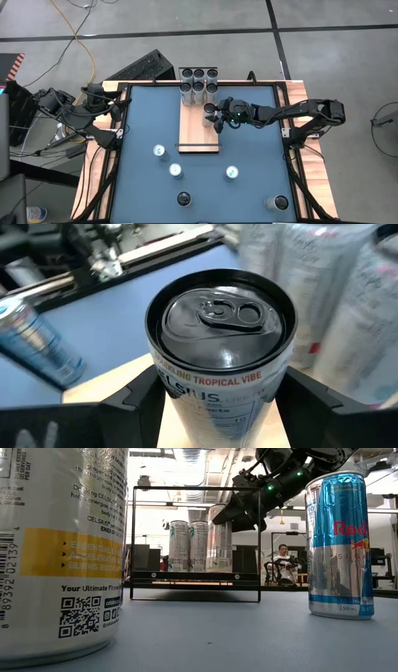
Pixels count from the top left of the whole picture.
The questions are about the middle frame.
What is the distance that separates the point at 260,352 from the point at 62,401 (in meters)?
0.272

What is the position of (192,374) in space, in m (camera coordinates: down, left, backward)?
(0.011, 0.002, -0.060)

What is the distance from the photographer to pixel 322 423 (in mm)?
68

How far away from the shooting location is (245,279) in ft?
0.268

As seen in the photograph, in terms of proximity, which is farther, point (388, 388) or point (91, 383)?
point (91, 383)

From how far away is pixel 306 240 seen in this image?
0.135 meters

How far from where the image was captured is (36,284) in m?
0.550

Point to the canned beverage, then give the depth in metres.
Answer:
(222, 358), 0.062 metres

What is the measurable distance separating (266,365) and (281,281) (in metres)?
0.138

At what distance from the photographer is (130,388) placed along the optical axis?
7.3cm

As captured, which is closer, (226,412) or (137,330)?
(226,412)

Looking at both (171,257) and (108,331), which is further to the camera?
(171,257)

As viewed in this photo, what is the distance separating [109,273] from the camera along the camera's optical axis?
508mm

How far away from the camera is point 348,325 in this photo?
4.79 inches

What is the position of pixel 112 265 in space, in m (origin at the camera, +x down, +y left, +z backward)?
(-0.181, 0.223, -0.530)

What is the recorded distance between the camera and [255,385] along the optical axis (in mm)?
64

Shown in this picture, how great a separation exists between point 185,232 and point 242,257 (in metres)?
0.522

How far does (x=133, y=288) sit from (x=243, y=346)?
464 mm
